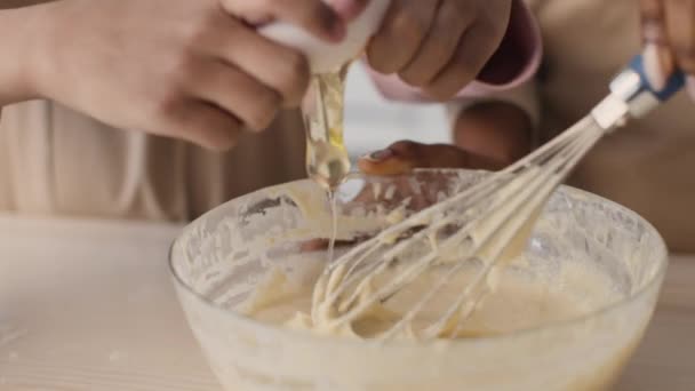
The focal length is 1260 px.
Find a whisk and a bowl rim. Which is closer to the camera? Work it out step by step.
Whisk: at (472, 228), depth ≈ 60.1 cm
Bowl rim: at (455, 343), depth ≈ 52.0 cm
Compare the depths: 52.0 < 60.1
Closer: bowl rim
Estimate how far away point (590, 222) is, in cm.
65.1
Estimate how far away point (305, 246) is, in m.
0.692
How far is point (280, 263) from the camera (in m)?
0.687
